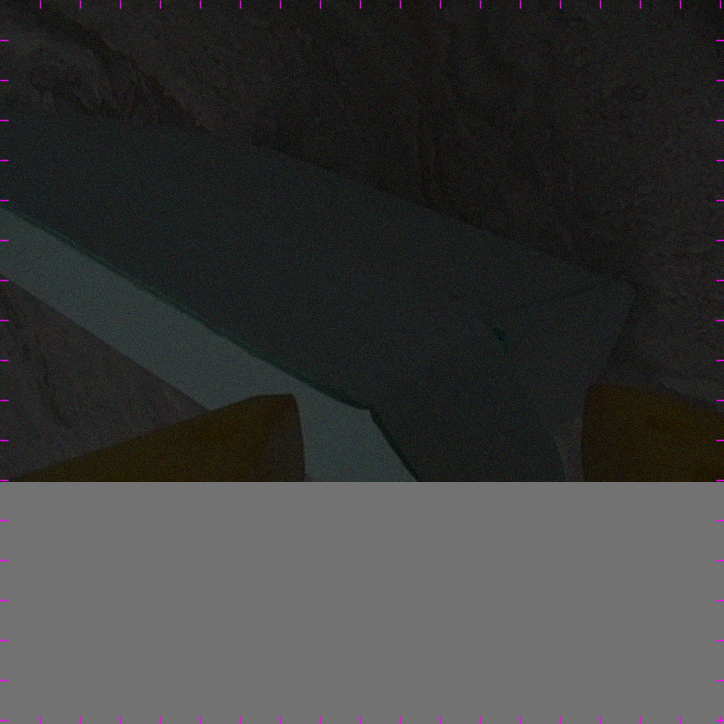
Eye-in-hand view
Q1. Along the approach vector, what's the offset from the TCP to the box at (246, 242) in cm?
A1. 4.7

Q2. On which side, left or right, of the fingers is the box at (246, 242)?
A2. left

